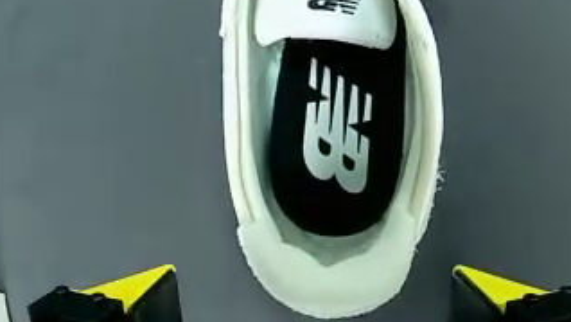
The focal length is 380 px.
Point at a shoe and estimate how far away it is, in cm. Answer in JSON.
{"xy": [333, 92], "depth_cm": 16.9}
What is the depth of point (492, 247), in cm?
19.4
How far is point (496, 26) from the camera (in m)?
0.210
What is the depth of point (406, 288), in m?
0.194
